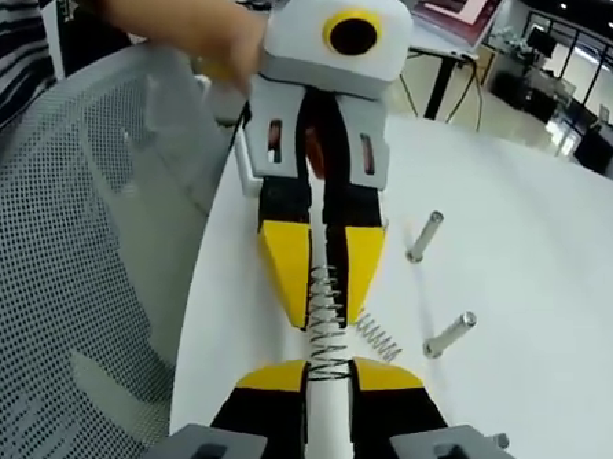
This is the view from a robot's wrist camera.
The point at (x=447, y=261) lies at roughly 11 in from the camera.
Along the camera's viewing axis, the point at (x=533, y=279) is 10 in out.
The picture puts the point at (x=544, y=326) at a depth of 9 in.
